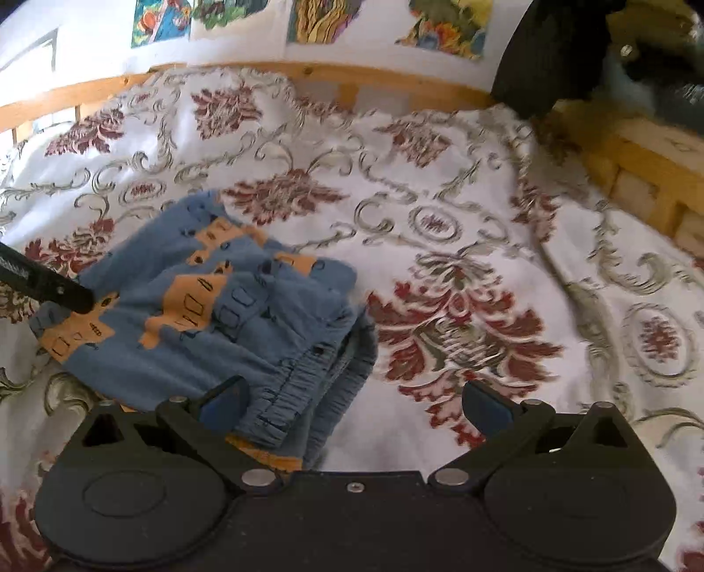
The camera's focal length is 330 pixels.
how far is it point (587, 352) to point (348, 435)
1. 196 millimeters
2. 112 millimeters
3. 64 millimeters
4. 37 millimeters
1
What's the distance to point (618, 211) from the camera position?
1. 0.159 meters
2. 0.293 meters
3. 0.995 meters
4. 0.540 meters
2
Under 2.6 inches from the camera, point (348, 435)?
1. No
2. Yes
1
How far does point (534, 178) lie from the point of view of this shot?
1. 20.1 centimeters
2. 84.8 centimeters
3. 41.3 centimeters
3
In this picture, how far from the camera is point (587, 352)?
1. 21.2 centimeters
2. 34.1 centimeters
1
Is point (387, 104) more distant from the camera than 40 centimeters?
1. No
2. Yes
2
